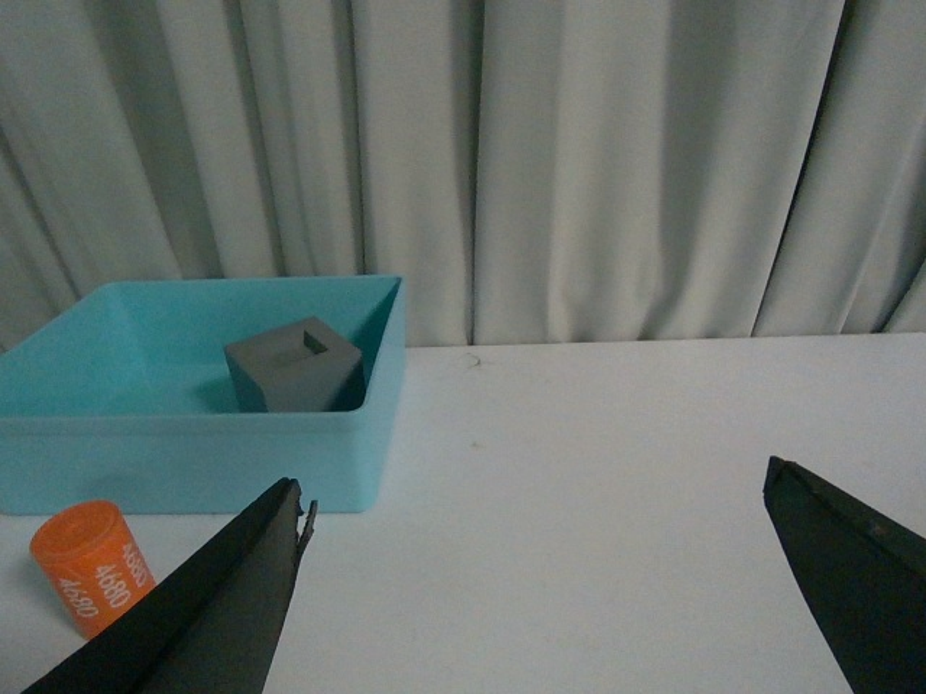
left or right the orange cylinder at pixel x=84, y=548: left
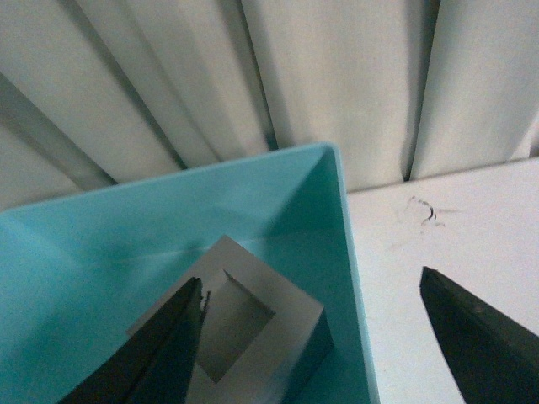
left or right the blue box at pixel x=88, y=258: left
